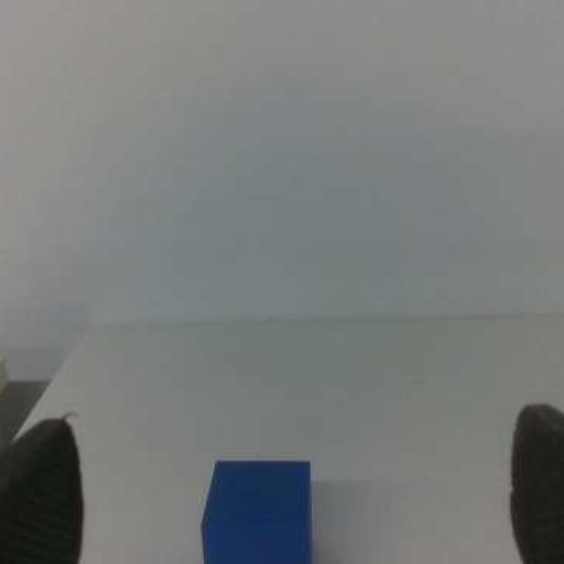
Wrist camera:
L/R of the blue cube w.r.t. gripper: left
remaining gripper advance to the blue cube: 18 centimetres
